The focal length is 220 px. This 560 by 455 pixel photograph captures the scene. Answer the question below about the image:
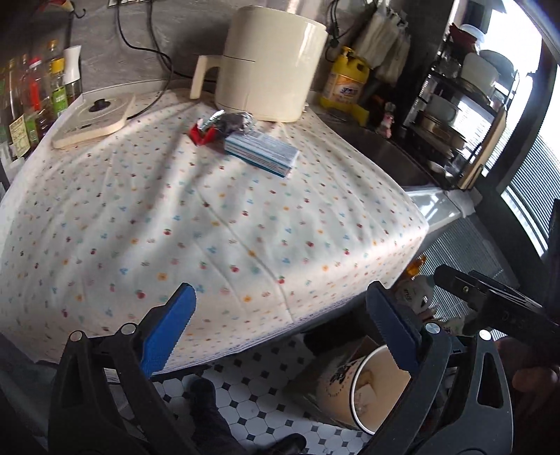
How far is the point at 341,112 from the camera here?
0.651 m

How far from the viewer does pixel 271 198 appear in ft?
0.887

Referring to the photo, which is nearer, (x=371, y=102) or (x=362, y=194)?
(x=362, y=194)

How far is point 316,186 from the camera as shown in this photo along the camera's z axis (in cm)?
31.6

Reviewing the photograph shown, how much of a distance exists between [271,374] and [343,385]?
2.134 ft

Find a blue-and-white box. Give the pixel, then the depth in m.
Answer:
(261, 152), 0.296 m

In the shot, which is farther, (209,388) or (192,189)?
(209,388)

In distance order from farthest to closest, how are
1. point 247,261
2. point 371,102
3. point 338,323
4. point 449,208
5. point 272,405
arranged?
1. point 338,323
2. point 272,405
3. point 371,102
4. point 449,208
5. point 247,261

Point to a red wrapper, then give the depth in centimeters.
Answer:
(200, 138), 31.7 centimeters

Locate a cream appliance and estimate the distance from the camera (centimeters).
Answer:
(270, 63), 32.9 centimeters

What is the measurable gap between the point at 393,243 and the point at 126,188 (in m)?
0.373

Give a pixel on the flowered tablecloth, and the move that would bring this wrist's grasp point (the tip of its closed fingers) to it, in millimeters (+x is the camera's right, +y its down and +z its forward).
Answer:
(210, 224), offset (-72, -34, 88)

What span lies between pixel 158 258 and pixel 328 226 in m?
0.197

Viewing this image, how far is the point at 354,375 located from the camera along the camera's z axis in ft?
1.140

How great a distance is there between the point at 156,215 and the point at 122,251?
5.6 centimetres

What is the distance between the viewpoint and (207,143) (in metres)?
0.328

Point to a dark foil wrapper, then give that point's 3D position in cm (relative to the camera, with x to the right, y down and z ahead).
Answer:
(233, 123), at (-7.4, -16.1, 31.0)

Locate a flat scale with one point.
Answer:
(95, 117)

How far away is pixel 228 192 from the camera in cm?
25.9

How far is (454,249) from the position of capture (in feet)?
2.268

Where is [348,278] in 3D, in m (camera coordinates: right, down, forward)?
(0.092, 0.072, 0.269)

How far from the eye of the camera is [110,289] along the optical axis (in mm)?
139

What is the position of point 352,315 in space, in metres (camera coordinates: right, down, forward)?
(0.423, 0.531, 1.117)
